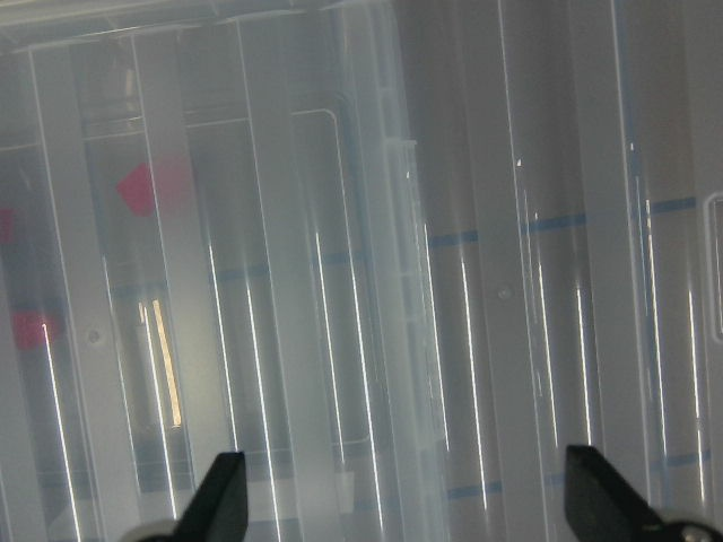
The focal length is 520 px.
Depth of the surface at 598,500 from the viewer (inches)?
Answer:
4.9 inches from the camera.
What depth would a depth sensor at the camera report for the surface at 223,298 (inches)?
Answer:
Close to 12.4 inches.
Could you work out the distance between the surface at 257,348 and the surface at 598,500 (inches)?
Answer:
9.0 inches or so.
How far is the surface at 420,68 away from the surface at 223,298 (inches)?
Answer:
Roughly 7.0 inches in a straight line.
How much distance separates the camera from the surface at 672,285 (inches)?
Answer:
The depth is 12.0 inches.
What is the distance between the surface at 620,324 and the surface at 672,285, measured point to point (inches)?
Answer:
1.5 inches or so.
